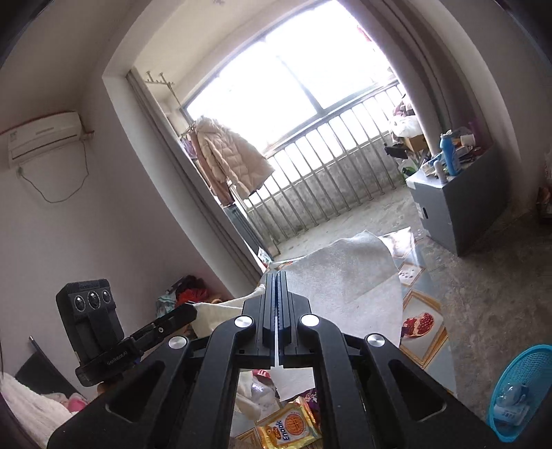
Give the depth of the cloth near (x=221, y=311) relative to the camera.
The camera is separated from the cloth near (x=221, y=311) by 0.6 ft.
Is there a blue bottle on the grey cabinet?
Yes, there is.
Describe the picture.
A black gripper reaches over a table with a patterned cover, a white cloth and snack packets, in a room with a bright railed window, hanging clothes and a grey floor.
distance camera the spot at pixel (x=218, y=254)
Judging by eye, the spot at pixel (x=218, y=254) is 5.1 ft from the camera.
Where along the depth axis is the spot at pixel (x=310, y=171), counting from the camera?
The spot at pixel (x=310, y=171) lies at roughly 7.8 ft from the camera.
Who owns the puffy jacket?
Can't tell from the photo.
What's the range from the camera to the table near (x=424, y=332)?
The distance between the camera and the table near (x=424, y=332) comes out to 0.9 ft.
